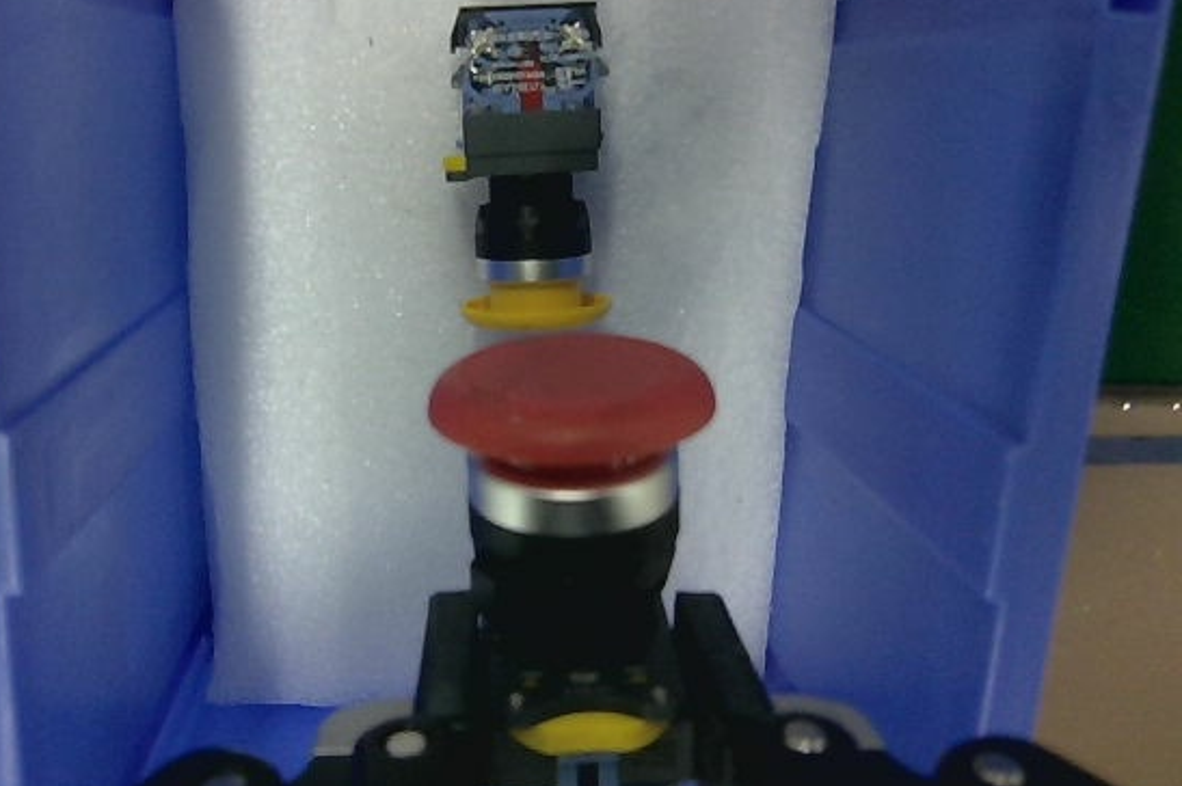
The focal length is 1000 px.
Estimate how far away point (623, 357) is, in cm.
13.7
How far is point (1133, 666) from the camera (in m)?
0.350
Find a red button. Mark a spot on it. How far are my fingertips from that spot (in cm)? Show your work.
Where the fingertips would meet: at (574, 658), depth ~ 16.0 cm
Red button: at (593, 402), depth ~ 12.5 cm
Ahead = object depth - fingertip depth = 12.5 - 16.0 = -3.5 cm
Right of the fingertips ~ 0.0 cm
Down from the fingertips ~ -4.5 cm
Distance = sqrt(ahead**2 + right**2 + down**2) = sqrt((-3.5)**2 + 0.0**2 + (-4.5)**2) = 5.7 cm
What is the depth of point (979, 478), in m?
0.188
